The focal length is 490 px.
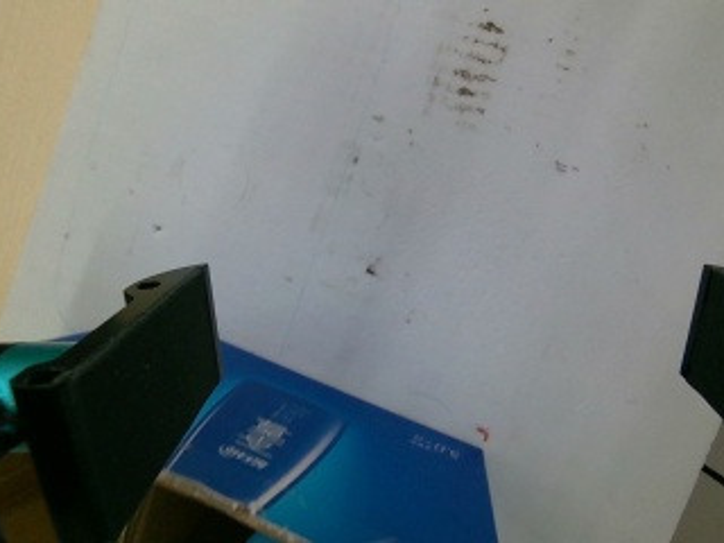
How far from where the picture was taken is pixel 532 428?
0.326 meters

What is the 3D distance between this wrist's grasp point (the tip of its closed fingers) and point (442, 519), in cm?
16.9

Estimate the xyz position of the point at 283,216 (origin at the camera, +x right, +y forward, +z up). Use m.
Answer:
(-0.053, 0.346, 0.038)

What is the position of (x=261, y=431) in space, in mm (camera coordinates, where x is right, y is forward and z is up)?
(-51, 259, -83)

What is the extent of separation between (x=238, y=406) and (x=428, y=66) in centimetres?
24.4

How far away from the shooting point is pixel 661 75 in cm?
30.2

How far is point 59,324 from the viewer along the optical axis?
0.377 m

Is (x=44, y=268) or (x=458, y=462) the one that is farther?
(x=44, y=268)

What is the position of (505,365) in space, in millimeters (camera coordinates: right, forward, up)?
(98, 327, -64)

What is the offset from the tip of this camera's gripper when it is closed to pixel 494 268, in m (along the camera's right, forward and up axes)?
(0.069, 0.213, 0.010)

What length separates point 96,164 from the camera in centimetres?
36.6

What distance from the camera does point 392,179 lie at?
1.092 ft

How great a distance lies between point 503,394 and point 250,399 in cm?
16.6

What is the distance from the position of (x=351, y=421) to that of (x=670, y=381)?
21.4cm

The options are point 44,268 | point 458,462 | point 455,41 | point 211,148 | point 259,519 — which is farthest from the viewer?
point 44,268

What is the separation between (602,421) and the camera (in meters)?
0.318

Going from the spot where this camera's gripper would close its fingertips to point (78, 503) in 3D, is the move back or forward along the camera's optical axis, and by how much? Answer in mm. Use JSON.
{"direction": "back", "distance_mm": 46}

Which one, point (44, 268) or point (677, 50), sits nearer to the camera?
point (677, 50)

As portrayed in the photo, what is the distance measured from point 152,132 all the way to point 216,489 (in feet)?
0.844

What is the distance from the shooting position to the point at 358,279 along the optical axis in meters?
0.340

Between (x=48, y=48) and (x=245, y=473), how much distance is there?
337 mm

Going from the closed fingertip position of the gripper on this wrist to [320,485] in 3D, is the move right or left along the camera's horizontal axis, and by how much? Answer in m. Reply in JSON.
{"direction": "left", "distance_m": 0.039}

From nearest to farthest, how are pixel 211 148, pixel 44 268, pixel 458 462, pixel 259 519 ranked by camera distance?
pixel 259 519
pixel 458 462
pixel 211 148
pixel 44 268

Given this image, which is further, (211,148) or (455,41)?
(211,148)

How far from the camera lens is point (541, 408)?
1.065 ft

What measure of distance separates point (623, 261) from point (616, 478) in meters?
0.149

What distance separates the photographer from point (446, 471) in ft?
0.929
